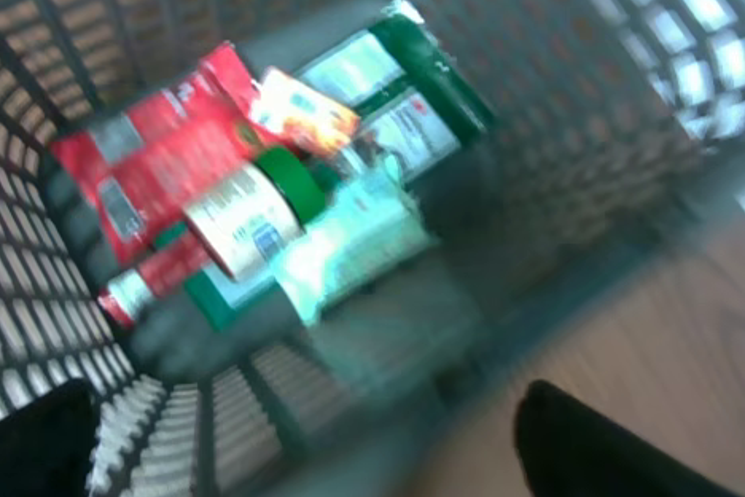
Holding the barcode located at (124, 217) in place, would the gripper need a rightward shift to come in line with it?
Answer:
No.
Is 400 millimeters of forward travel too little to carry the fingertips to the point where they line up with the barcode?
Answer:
No.
